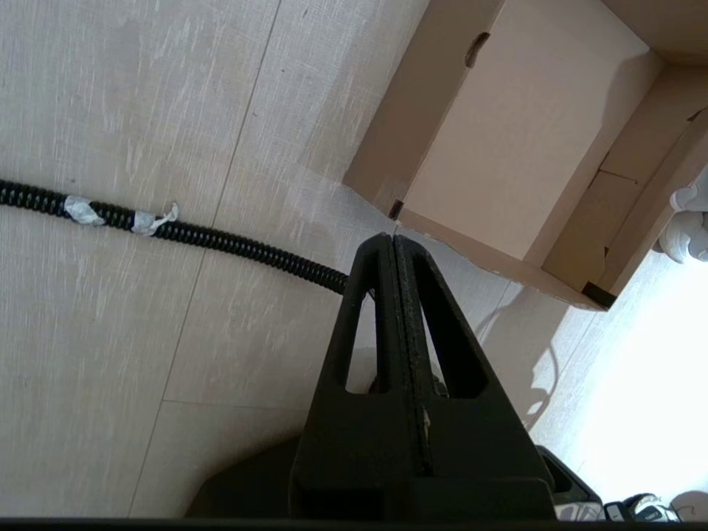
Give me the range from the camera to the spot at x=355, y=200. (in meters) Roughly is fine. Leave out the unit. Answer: 0.54
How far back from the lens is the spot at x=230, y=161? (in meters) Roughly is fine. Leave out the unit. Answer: 0.49
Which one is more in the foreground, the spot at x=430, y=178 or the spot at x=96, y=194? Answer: spot at x=96, y=194
